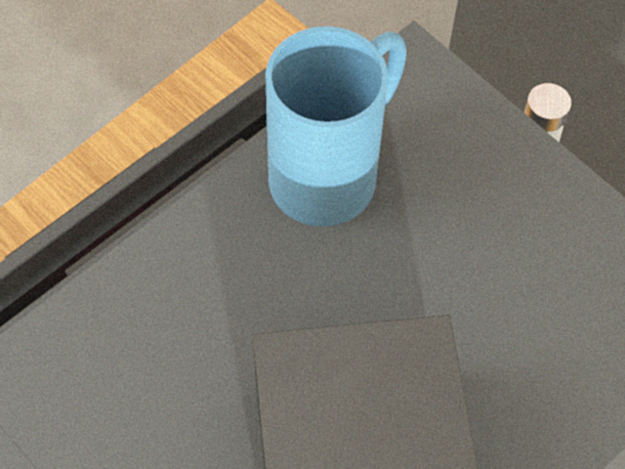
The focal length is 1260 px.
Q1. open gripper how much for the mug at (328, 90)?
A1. Approximately 6.3 centimetres.

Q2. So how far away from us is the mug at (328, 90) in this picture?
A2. Approximately 73.3 centimetres.

